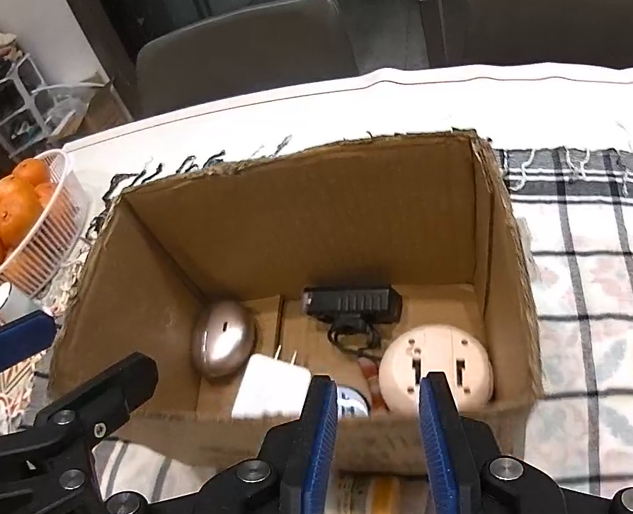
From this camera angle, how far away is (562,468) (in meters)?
0.223

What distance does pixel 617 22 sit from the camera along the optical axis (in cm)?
44.9

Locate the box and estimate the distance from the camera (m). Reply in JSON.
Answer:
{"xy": [157, 326], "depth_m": 0.297}

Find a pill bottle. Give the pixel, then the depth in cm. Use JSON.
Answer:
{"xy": [369, 507], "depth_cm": 21.7}

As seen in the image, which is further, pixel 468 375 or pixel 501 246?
pixel 468 375

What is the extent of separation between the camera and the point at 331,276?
0.325 metres

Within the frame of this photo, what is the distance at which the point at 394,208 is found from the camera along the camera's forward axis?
0.263 meters

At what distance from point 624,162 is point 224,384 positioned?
1.403 feet

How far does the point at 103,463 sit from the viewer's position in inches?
12.77

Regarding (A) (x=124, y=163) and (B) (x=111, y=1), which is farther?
(B) (x=111, y=1)

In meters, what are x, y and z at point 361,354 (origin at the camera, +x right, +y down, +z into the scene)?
(0.031, 0.069, 0.302)

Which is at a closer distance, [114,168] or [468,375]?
[468,375]

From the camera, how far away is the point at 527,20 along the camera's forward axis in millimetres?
496

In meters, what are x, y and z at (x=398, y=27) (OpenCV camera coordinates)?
(0.409, -1.259, 2.126)

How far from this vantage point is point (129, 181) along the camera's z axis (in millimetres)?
577

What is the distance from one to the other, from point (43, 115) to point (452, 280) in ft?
6.165

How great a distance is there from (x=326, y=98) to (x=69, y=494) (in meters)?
0.543

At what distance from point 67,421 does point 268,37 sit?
597mm

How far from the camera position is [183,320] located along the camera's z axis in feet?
1.080
